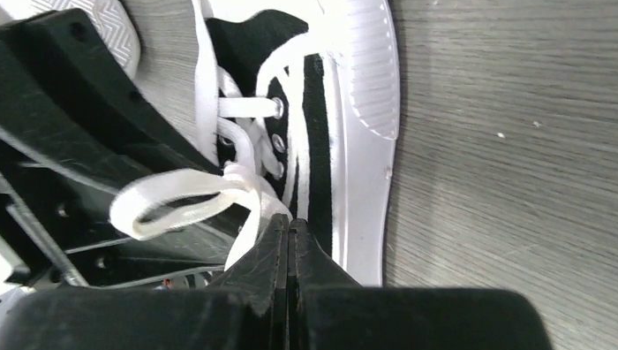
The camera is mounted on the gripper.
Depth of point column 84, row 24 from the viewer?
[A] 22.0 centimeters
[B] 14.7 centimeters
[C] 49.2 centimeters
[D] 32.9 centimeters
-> B
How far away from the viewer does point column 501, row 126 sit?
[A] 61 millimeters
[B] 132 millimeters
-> B
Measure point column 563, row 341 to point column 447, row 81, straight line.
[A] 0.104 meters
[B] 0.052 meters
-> A
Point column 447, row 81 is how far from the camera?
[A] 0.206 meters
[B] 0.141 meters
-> B
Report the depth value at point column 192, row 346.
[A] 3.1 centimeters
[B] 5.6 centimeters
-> A
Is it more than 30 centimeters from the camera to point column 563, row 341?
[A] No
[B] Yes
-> A
